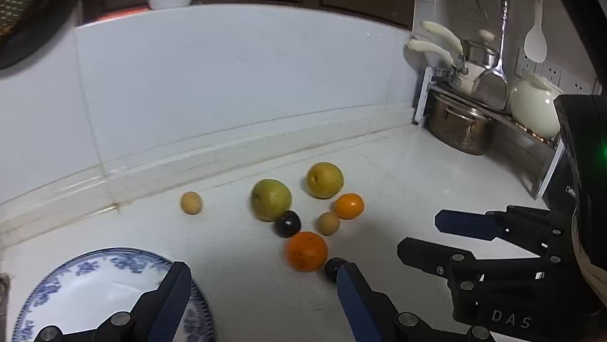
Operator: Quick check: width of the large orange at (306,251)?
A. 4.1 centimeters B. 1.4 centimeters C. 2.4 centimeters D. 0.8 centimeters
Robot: A
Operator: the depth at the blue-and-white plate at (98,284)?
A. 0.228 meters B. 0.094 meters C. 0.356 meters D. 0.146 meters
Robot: A
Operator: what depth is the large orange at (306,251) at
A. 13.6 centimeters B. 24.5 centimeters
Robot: B
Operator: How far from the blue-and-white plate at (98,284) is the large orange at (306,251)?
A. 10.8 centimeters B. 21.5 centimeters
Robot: B
